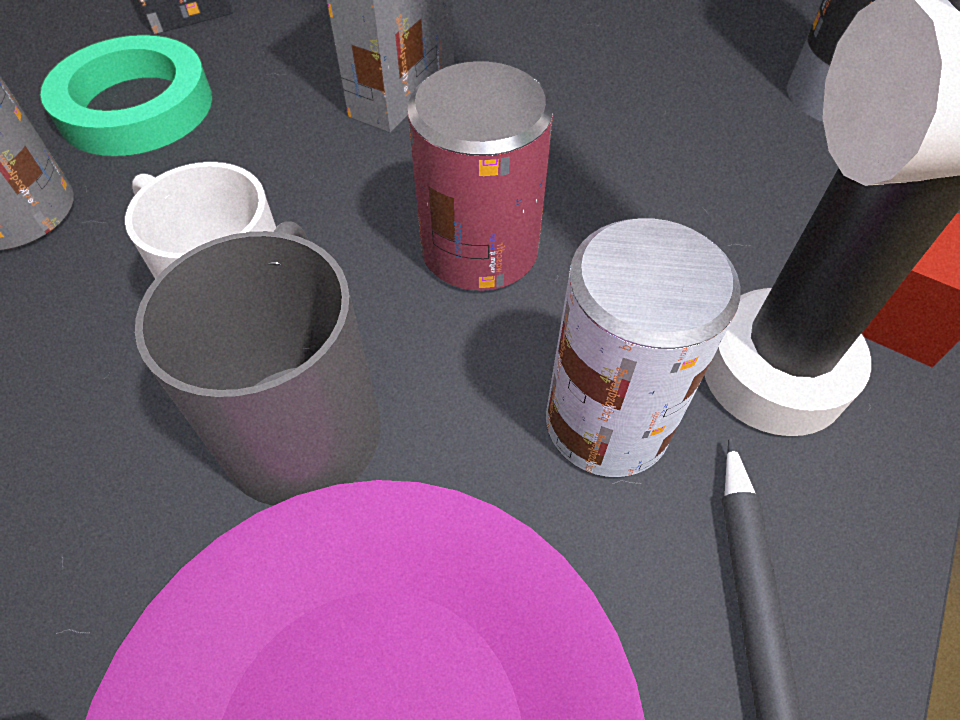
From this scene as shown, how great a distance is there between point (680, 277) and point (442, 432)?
15.6 cm

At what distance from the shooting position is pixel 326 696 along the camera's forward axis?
0.285 meters

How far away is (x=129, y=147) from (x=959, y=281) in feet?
1.711

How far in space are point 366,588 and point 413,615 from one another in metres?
0.025

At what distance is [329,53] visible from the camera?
555mm

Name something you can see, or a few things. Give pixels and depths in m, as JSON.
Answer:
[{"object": "can", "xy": [480, 172], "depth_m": 0.333}]

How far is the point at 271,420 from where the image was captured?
0.267 m

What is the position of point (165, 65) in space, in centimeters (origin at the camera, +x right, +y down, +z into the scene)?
(-24.2, -22.7, 52.2)

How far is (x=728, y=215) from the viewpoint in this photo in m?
0.451

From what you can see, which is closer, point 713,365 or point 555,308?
point 713,365

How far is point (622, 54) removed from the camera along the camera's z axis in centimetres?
55.5

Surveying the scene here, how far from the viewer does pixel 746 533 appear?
0.312 meters

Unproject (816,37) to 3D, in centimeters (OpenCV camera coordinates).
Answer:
(23.9, -22.9, 48.2)

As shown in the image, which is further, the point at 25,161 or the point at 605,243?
the point at 25,161

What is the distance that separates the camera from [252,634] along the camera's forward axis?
296mm

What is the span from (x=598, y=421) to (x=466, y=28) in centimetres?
41.9

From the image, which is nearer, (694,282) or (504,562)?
(694,282)

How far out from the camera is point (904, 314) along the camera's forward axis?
1.211 feet
